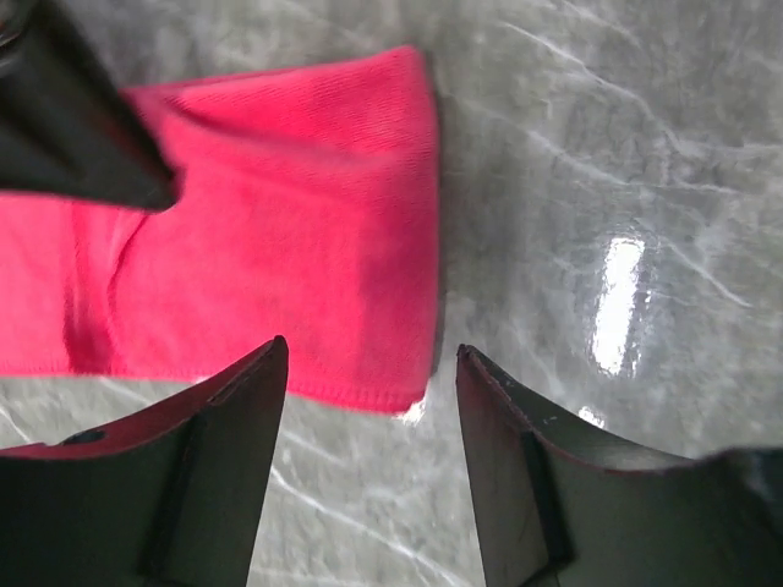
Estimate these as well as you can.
1. Is the red towel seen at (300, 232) leftward or rightward of the gripper?
Left
2. Along the gripper's forward direction, how far do the fingertips have left to the red towel?
6.4 centimetres
